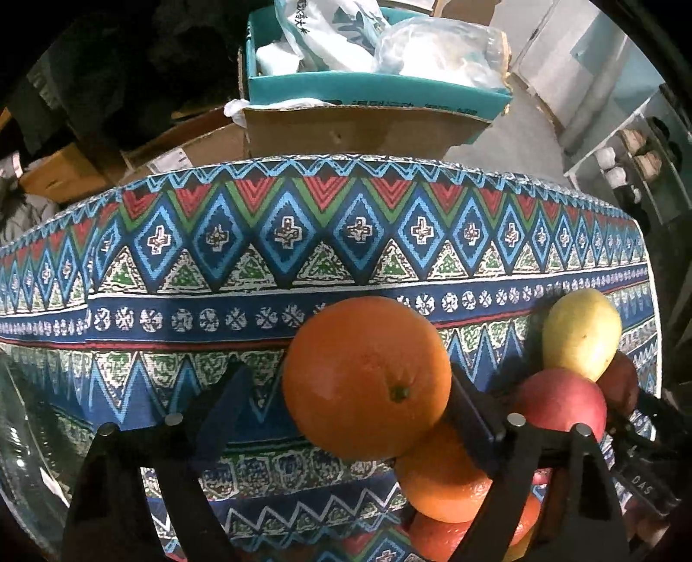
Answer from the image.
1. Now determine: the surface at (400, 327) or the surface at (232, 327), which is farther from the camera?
the surface at (232, 327)
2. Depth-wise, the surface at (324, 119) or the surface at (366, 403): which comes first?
the surface at (366, 403)
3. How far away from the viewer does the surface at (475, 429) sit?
7.3 cm
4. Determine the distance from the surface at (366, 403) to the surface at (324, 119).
29.8 cm
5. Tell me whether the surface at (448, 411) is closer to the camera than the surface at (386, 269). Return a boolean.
true
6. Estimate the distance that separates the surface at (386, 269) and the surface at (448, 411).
7.8 cm
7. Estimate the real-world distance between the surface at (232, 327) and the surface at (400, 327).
7.9 cm
